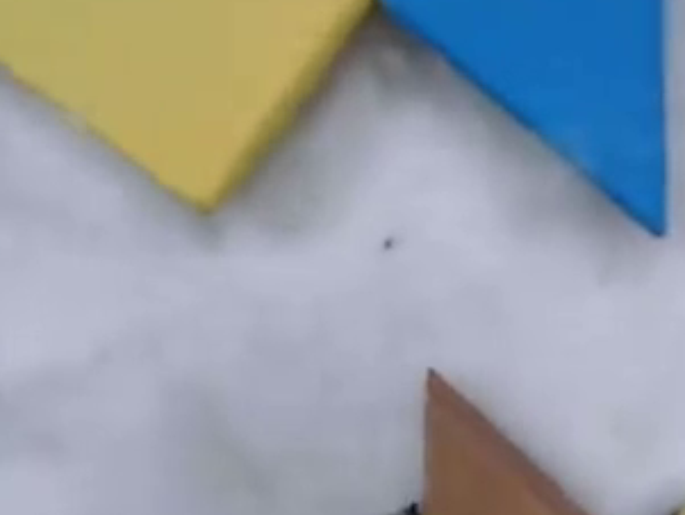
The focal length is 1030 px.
**Question:** Is pixel [46, 60] more distant from the camera than 5 centimetres?
**Answer:** yes

**Question:** Depth estimate for pixel [271, 162], please. Give it in centimetres. Say it as you would aloud.
**Answer:** eleven centimetres

**Question:** How far away from the viewer does pixel [315, 270] sit? Give it in centimetres. Say it as you would aloud.
**Answer:** eleven centimetres

**Question:** Pixel [26, 274] — depth? Give it in centimetres. Say it as you would aloud.
**Answer:** twelve centimetres

**Question:** If you measured straight from pixel [271, 162] to pixel [472, 379] with a ruler, what would you get? Give it in centimetres. Say it as you would aloud.
**Answer:** three centimetres

**Question:** depth from camera for pixel [472, 379]
Give it in centimetres. Say it as you would aloud.
**Answer:** eleven centimetres

**Question:** Less than 5.9 centimetres from the camera: is that where pixel [435, 372] is?
**Answer:** no

**Question:** Checking: how far is pixel [312, 162] from my camera right now? Give it in centimetres. Say it as you would aloud.
**Answer:** eleven centimetres

